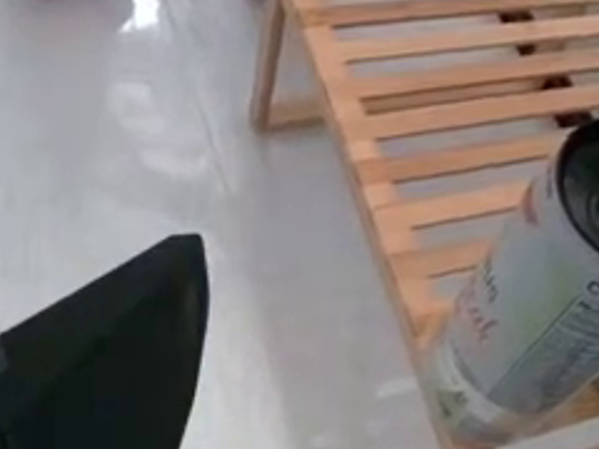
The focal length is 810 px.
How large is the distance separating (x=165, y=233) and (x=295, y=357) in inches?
4.85

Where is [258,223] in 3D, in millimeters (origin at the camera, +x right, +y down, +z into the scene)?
(-28, -2, 576)

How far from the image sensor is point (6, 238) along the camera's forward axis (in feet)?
1.787

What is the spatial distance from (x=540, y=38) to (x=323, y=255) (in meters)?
0.210

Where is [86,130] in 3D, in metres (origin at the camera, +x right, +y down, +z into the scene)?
(-0.153, -0.069, 0.596)

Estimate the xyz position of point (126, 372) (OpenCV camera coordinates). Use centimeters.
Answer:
(-1.7, 1.4, 8.2)

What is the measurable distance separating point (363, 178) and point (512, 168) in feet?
0.309

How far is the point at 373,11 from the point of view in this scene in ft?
1.522

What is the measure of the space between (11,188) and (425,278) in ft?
1.038

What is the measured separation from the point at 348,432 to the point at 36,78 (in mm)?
344

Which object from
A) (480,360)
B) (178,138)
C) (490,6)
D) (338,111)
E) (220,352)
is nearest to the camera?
(480,360)

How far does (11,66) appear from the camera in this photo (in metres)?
0.616

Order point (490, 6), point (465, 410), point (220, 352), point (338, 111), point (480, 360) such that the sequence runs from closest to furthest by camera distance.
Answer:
point (480, 360)
point (465, 410)
point (338, 111)
point (490, 6)
point (220, 352)

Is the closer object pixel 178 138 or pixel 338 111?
pixel 338 111

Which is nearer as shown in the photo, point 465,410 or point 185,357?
point 185,357

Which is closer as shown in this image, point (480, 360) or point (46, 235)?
point (480, 360)

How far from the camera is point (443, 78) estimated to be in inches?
17.52

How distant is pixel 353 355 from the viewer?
53.6 cm

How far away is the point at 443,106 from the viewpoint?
0.435m

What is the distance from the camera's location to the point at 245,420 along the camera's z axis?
0.506 m

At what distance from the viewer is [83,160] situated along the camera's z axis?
0.583m

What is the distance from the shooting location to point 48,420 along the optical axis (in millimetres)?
68

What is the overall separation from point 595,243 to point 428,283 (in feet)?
0.549
